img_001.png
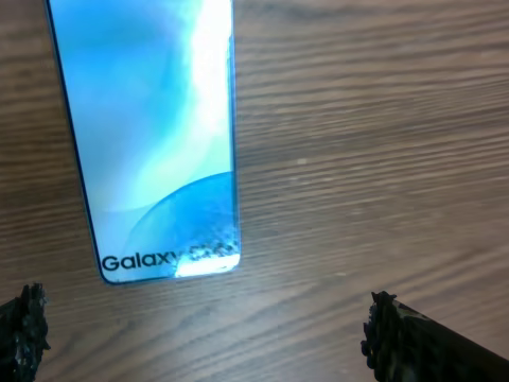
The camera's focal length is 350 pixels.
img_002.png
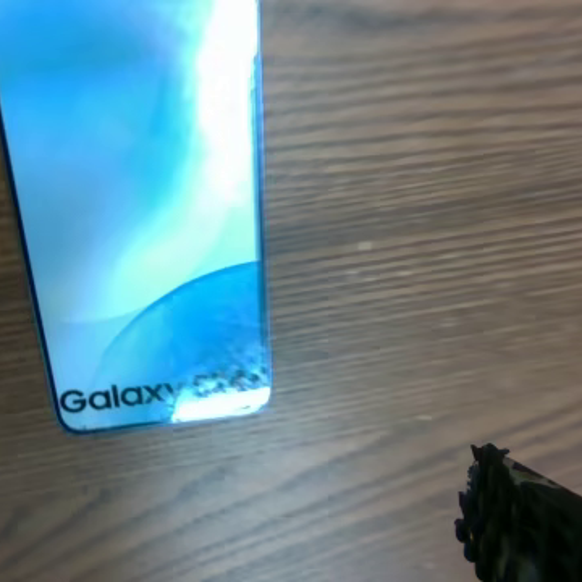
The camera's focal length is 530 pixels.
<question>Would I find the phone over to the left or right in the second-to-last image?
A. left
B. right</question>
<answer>A</answer>
